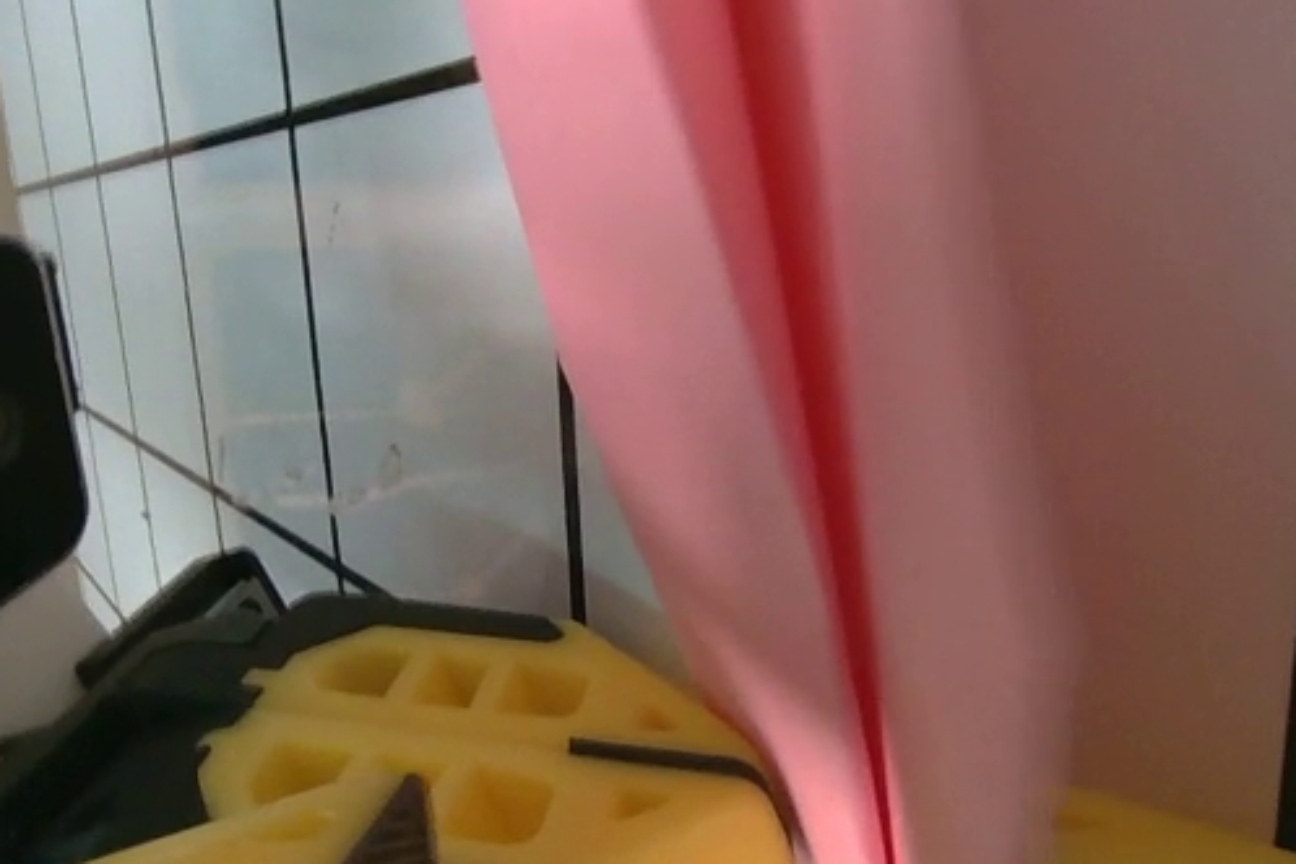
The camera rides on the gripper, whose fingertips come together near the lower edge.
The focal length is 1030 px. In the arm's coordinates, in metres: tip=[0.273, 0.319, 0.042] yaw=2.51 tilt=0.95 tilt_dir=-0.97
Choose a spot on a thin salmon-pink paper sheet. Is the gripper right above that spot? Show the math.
Thin salmon-pink paper sheet: at (714, 16)
Going straight down, the gripper lands at: (808, 763)
Gap right in the image ≈ -0.003 m
Gap up in the image ≈ 0.070 m
Image right, in the arm's axes = (cos(yaw), sin(yaw)) = (cos(2.51), sin(2.51)) = (-0.807, 0.590)
Image up, in the arm's axes = (-sin(yaw), cos(yaw)) = (-0.590, -0.807)
Move = gap right × image right + gap up × image up = -0.003 × (-0.807, 0.590) + 0.070 × (-0.590, -0.807) = (-0.039, -0.058) m
Goal = tip + move = (0.273, 0.319) + (-0.039, -0.058) = (0.234, 0.261) m
Length of the move = √((-0.039)² + (-0.058)²) = 0.070 m
Lined up (within 0.02 m)? 0.070 ≥ 0.02, so no
